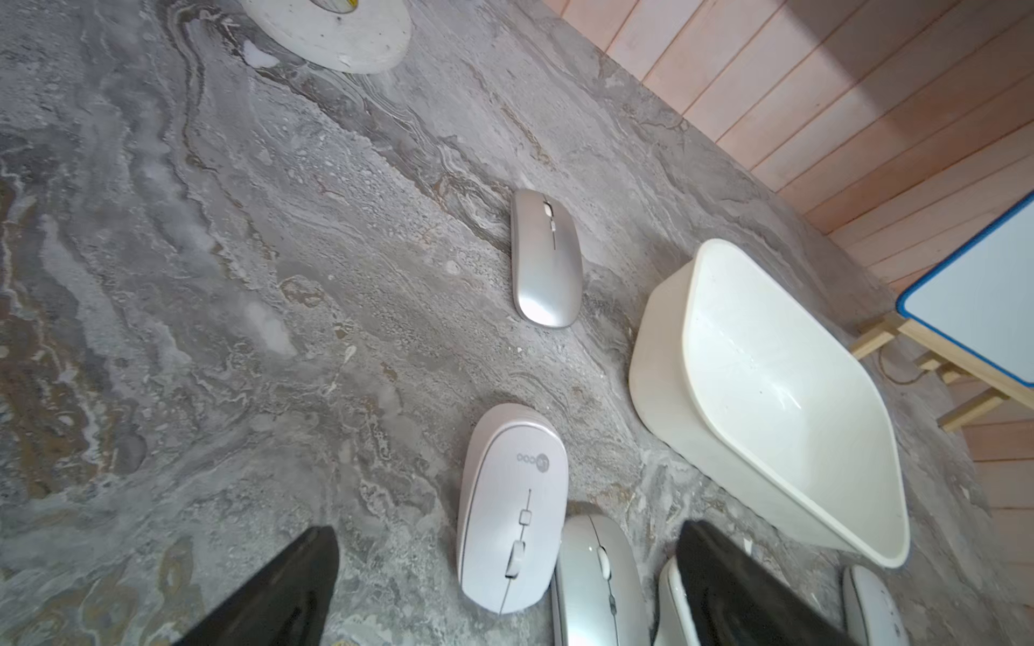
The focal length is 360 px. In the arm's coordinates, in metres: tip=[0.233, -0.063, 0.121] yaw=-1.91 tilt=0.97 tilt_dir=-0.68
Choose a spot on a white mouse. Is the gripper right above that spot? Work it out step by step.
White mouse: at (515, 467)
Where the gripper would land: (413, 519)
Offset right in the image ≈ 0.043 m
Offset up in the image ≈ 0.023 m
Image right, in the arm's axes = (cos(yaw), sin(yaw)) = (cos(-1.91), sin(-1.91)) = (-0.333, -0.943)
Image up, in the arm's axes = (-sin(yaw), cos(yaw)) = (0.943, -0.333)
Move = offset right × image right + offset up × image up = 0.043 × (-0.333, -0.943) + 0.023 × (0.943, -0.333) = (0.007, -0.048) m
Target = tip + move = (0.233, -0.063) + (0.007, -0.048) = (0.240, -0.111) m
Length of the move = √(0.007² + (-0.048)²) = 0.049 m
Lined up (within 0.02 m)? 0.049 ≥ 0.02, so no
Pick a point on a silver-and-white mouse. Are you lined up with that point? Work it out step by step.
Silver-and-white mouse: at (598, 590)
Where the gripper would land: (413, 519)
Offset right in the image ≈ 0.096 m
Offset up in the image ≈ -0.034 m
Image right, in the arm's axes = (cos(yaw), sin(yaw)) = (cos(-1.91), sin(-1.91)) = (-0.333, -0.943)
Image up, in the arm's axes = (-sin(yaw), cos(yaw)) = (0.943, -0.333)
Move = offset right × image right + offset up × image up = 0.096 × (-0.333, -0.943) + (-0.034) × (0.943, -0.333) = (-0.064, -0.079) m
Target = tip + move = (0.233, -0.063) + (-0.064, -0.079) = (0.169, -0.142) m
Length of the move = √((-0.064)² + (-0.079)²) = 0.102 m
Lined up (within 0.02 m)? 0.102 ≥ 0.02, so no
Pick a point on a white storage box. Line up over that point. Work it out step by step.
White storage box: at (755, 395)
Where the gripper would land: (413, 519)
Offset right in the image ≈ 0.312 m
Offset up in the image ≈ 0.093 m
Image right, in the arm's axes = (cos(yaw), sin(yaw)) = (cos(-1.91), sin(-1.91)) = (-0.333, -0.943)
Image up, in the arm's axes = (-sin(yaw), cos(yaw)) = (0.943, -0.333)
Move = offset right × image right + offset up × image up = 0.312 × (-0.333, -0.943) + 0.093 × (0.943, -0.333) = (-0.016, -0.325) m
Target = tip + move = (0.233, -0.063) + (-0.016, -0.325) = (0.217, -0.388) m
Length of the move = √((-0.016)² + (-0.325)²) = 0.325 m
Lined up before the move (within 0.02 m)? 0.325 ≥ 0.02, so no
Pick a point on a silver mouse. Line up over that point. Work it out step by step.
Silver mouse: at (543, 236)
Where the gripper would land: (413, 519)
Offset right in the image ≈ 0.069 m
Offset up in the image ≈ 0.170 m
Image right, in the arm's axes = (cos(yaw), sin(yaw)) = (cos(-1.91), sin(-1.91)) = (-0.333, -0.943)
Image up, in the arm's axes = (-sin(yaw), cos(yaw)) = (0.943, -0.333)
Move = offset right × image right + offset up × image up = 0.069 × (-0.333, -0.943) + 0.170 × (0.943, -0.333) = (0.137, -0.122) m
Target = tip + move = (0.233, -0.063) + (0.137, -0.122) = (0.370, -0.185) m
Length of the move = √(0.137² + (-0.122)²) = 0.183 m
Lined up before the move (within 0.02 m)? 0.183 ≥ 0.02, so no
